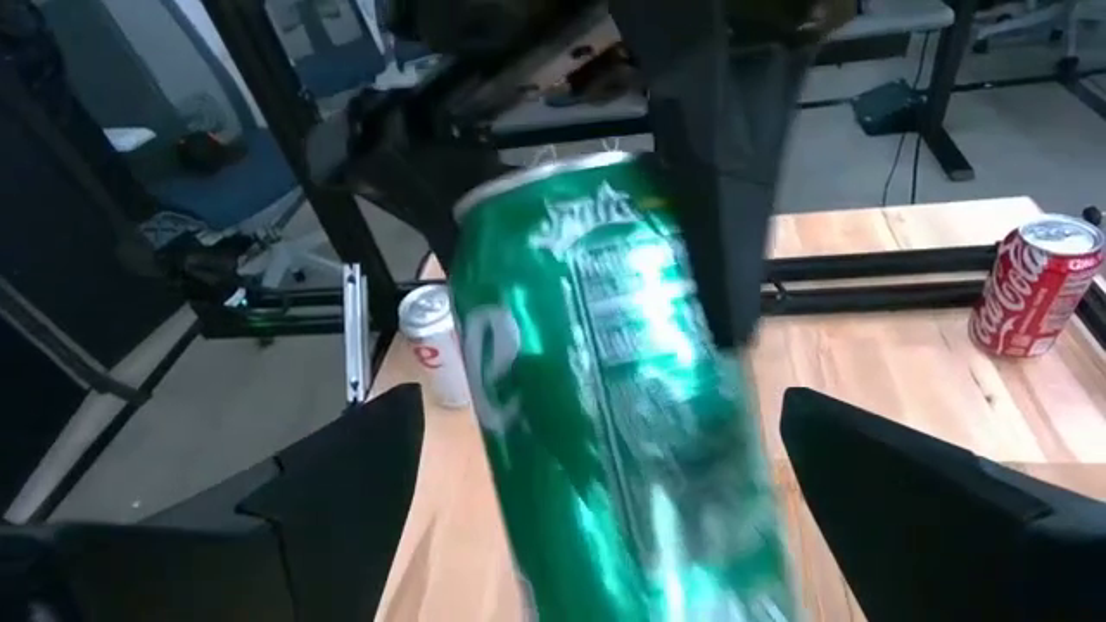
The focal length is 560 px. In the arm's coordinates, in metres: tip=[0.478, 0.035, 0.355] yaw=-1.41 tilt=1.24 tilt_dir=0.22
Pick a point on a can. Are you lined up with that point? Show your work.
Can: at (607, 380)
Going straight down, the gripper lands at: (618, 405)
Offset right in the picture ~ -0.002 m
Offset up in the picture ~ 0.004 m
Picture right, in the arm's axes = (cos(yaw), sin(yaw)) = (cos(-1.41), sin(-1.41)) = (0.160, -0.987)
Picture up, in the arm's axes = (-sin(yaw), cos(yaw)) = (0.987, 0.160)
Move = offset right * picture right + offset up * picture up = -0.002 * (0.160, -0.987) + 0.004 * (0.987, 0.160) = (0.004, 0.003) m
Goal = tip + move = (0.478, 0.035) + (0.004, 0.003) = (0.482, 0.038) m
Length of the move = sqrt(0.004**2 + 0.003**2) = 0.005 m
Lined up (within 0.02 m)? 0.005 < 0.02, so yes
